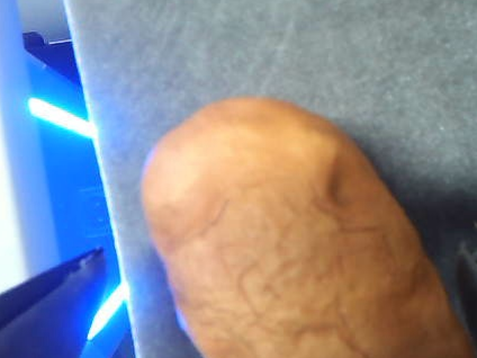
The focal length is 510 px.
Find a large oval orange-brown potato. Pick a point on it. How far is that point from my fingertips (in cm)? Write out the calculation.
Where the fingertips would meet: at (291, 261), depth ≈ 13.4 cm
Large oval orange-brown potato: at (307, 286), depth ≈ 9.7 cm
Forward = object depth − fingertip depth = 9.7 − 13.4 = -3.7 cm
Right of the fingertips ≈ 0.3 cm
Down from the fingertips ≈ -0.2 cm
Total distance = √(forward² + right² + down²) = √((-3.7)² + 0.3² + (-0.2)²) = 3.7 cm
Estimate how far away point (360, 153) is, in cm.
11.8
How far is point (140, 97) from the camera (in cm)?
15.0
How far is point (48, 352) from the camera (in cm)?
10.0
